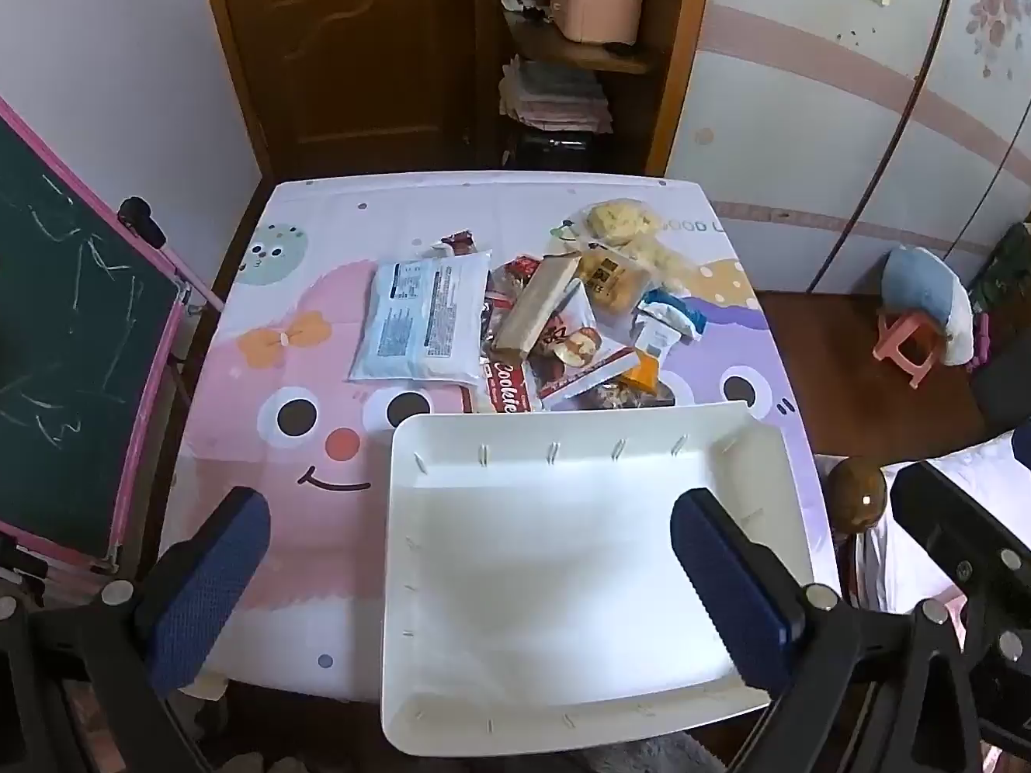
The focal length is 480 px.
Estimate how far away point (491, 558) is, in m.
0.367
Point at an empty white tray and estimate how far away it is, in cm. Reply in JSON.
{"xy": [763, 452], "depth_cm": 34.6}
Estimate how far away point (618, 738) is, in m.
0.219
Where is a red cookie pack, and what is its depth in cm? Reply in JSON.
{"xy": [507, 386], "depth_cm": 44.2}
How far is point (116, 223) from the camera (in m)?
0.587
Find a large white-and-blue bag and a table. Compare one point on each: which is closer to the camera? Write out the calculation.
Large white-and-blue bag: pixel (425, 320), depth ≈ 45.9 cm
Table: pixel (282, 530), depth ≈ 38.3 cm
Compare the depths: 38.3 < 45.9
Answer: table
